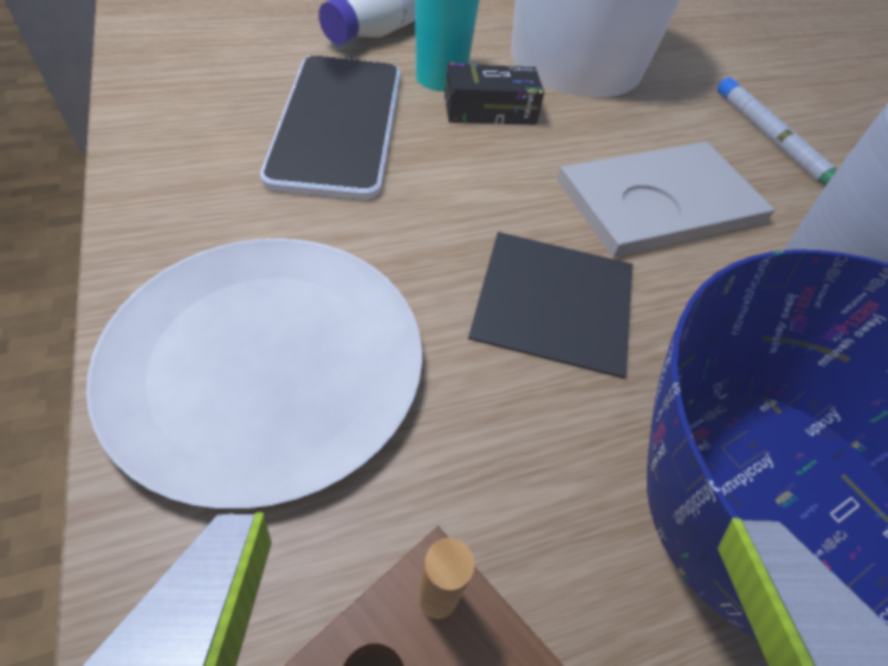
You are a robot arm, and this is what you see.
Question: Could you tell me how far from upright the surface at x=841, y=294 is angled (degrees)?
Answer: 12

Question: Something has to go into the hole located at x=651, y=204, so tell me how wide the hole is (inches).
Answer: 1.5

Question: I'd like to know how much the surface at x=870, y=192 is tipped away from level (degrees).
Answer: 88

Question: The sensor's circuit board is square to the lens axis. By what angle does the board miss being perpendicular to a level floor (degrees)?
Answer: 53

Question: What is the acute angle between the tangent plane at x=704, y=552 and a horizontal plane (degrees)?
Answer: 75

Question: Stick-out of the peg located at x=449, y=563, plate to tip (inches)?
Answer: 1.7

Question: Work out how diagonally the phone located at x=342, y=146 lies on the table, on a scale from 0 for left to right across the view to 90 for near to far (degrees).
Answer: 87

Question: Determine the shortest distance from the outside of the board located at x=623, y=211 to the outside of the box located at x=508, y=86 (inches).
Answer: 2.3

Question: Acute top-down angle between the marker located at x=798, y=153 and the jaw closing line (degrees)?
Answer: 69

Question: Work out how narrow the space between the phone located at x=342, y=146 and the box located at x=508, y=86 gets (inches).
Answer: 1.4

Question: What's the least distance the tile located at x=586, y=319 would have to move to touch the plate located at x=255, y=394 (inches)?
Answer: 1.1

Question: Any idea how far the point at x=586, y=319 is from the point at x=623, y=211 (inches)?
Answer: 3.4

